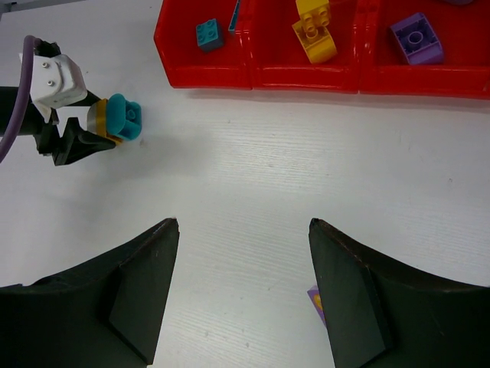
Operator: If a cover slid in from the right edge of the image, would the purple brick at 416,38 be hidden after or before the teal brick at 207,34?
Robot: before
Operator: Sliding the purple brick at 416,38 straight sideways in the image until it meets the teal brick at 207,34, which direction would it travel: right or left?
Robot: left
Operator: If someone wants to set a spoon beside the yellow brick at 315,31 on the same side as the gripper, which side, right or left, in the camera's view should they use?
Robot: left
